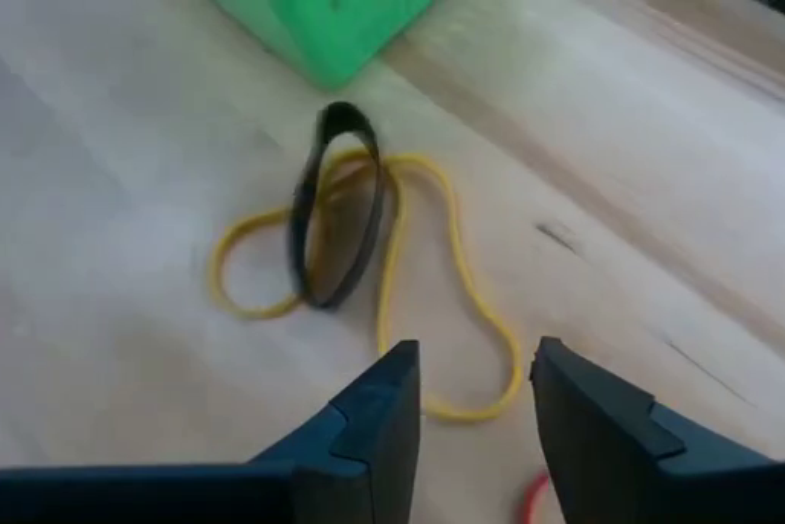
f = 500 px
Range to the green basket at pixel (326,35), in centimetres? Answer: 13.5 centimeters
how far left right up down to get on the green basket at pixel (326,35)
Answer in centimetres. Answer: 4.1 centimeters left, 7.0 centimeters up
